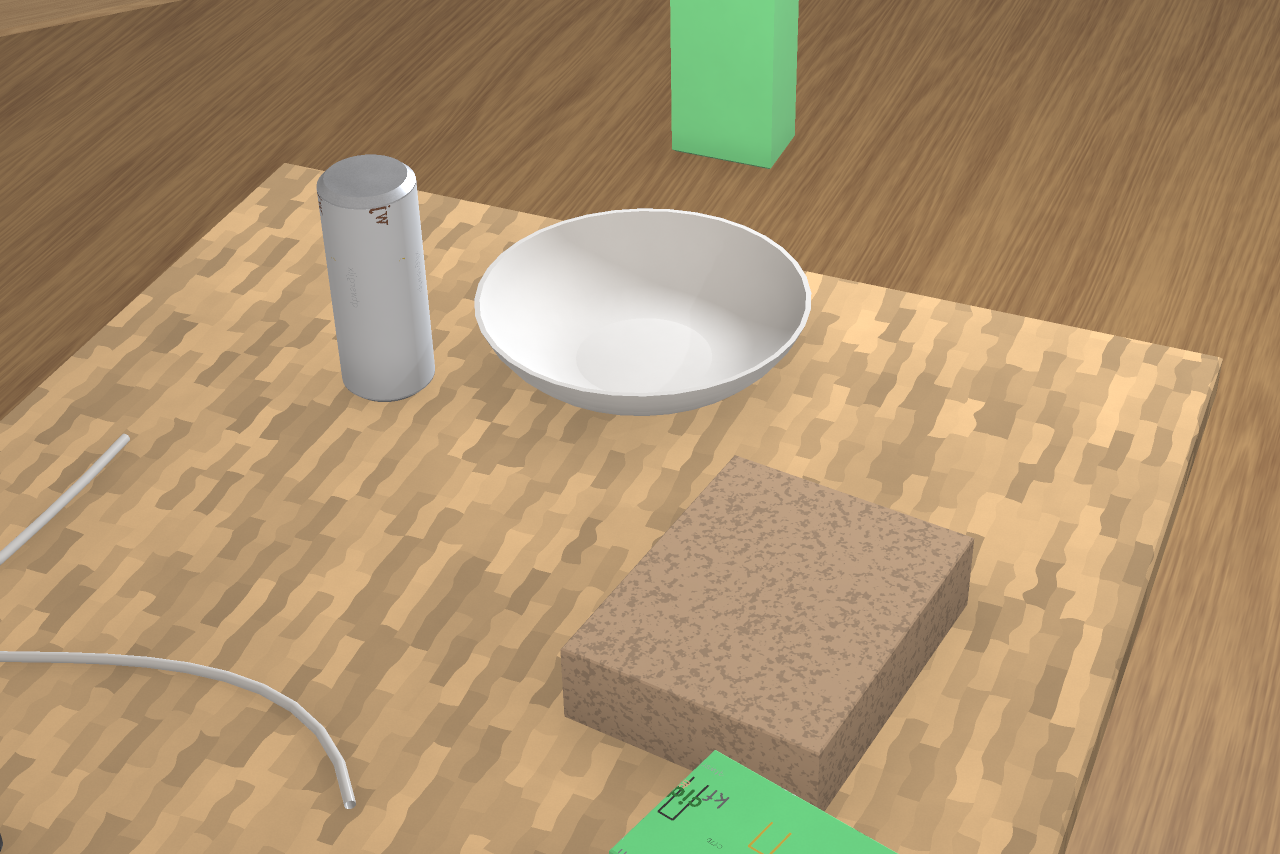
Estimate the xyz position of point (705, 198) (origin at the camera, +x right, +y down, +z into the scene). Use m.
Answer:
(0.082, -0.286, 2.529)

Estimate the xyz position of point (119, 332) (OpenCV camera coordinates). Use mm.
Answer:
(-310, -56, 1204)

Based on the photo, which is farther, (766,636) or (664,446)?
(664,446)

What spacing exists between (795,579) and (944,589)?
0.071 metres

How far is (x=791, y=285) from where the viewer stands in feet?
3.813

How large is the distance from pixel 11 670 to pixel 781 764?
1.242 feet

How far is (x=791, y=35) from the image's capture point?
253.2 cm

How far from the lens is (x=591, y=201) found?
2.529 meters

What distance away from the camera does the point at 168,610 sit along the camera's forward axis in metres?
1.008

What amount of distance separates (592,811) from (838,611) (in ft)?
0.478

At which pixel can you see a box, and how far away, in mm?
[769,630], 923 mm

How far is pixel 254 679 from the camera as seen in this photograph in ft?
3.175

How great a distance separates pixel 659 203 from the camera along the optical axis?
8.273 ft

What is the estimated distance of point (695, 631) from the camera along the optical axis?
0.923m

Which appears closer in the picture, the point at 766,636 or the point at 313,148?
the point at 766,636

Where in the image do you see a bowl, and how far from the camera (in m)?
(643, 309), 1.204 m

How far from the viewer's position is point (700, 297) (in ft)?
3.946

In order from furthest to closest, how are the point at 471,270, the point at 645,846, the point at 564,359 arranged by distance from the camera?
the point at 471,270
the point at 564,359
the point at 645,846

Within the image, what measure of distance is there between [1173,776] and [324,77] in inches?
62.89
